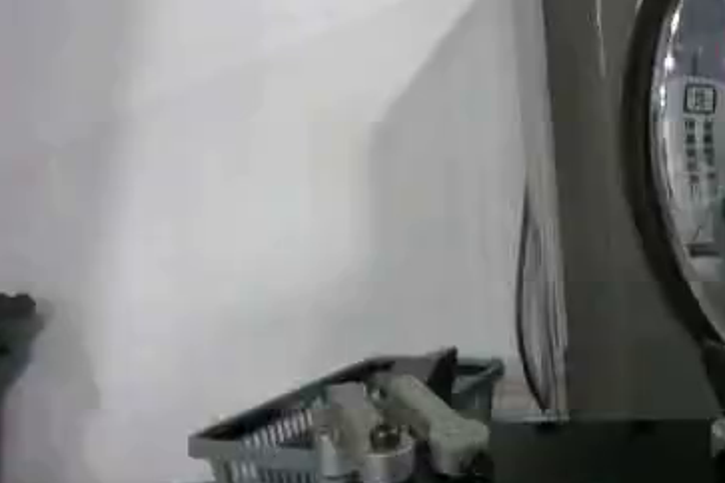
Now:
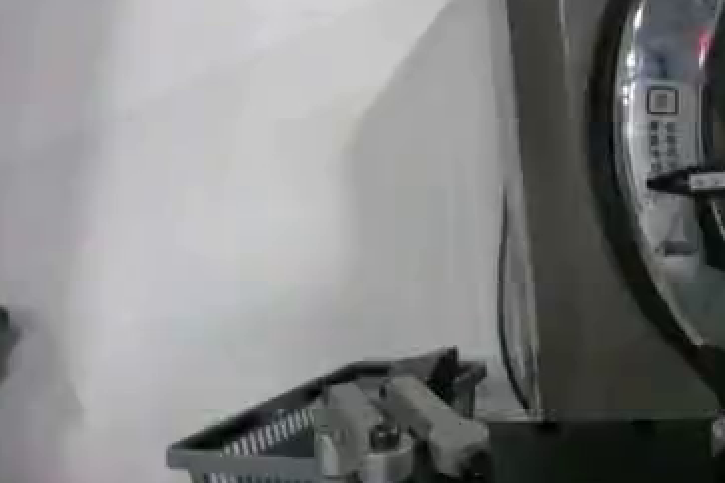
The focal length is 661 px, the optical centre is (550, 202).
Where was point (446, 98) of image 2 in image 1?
[469, 96]
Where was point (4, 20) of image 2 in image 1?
[35, 13]
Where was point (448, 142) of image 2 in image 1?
[470, 140]
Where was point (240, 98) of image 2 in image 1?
[264, 93]
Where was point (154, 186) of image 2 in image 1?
[178, 179]
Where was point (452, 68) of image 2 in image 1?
[475, 66]
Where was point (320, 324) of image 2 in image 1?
[339, 318]
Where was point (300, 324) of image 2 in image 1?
[320, 318]
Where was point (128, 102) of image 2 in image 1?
[154, 95]
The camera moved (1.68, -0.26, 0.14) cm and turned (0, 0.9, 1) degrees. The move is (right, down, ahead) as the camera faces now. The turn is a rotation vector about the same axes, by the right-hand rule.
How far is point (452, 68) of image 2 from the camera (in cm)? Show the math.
Match in image 1: (475, 66)
Lens distortion: small
With the camera's turn undone = (475, 66) rotated by (0, -0.9, -1) degrees = (462, 67)
Parallax in x = 462 - 452 = 10 px
Pixels from centre = 462 - 550 = -88 px
Depth = (focal length * move right - pixels from centre * move ahead) / parallax = (661 * 1.68 - (-88) * 0.14) / 10 = (1110.48 - (-12.32)) / 10 = 1122.8 / 10 = 112.3 cm
